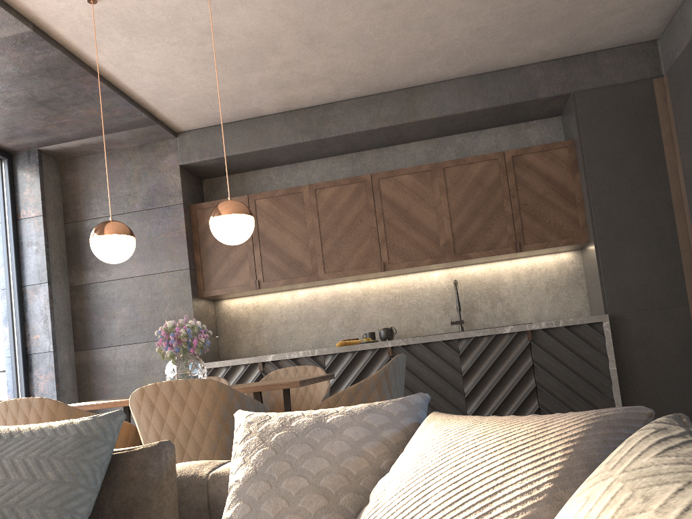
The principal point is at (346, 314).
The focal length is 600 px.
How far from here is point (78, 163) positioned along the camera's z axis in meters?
5.57

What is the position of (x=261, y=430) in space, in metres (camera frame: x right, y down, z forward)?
(-0.20, 0.28, 1.44)

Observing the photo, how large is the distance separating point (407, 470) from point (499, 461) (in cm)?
20

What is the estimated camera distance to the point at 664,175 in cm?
460

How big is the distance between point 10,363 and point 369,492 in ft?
15.6

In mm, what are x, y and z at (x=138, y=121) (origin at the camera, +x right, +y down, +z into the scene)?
(-1730, -1606, 4968)

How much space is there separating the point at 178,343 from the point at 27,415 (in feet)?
2.74

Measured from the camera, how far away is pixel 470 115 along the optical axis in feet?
16.5

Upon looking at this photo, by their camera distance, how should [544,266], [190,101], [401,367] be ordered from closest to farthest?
[401,367] < [190,101] < [544,266]

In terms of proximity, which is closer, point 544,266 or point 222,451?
point 222,451

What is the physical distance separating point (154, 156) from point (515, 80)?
321cm

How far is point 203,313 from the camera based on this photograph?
5.47 metres

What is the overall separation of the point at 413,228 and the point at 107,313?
2.87 meters

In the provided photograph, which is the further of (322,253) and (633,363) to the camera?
(322,253)

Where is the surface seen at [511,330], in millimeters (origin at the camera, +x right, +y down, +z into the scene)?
(1296, 130, 4661)

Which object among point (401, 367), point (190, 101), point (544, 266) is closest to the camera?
point (401, 367)

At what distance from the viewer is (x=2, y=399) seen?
490cm

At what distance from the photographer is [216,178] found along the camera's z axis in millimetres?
5832

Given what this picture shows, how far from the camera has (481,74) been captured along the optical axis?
16.2 feet

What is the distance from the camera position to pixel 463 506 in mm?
977

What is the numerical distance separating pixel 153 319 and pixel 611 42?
4426 mm

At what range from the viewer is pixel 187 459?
7.60 feet

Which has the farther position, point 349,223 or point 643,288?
point 349,223
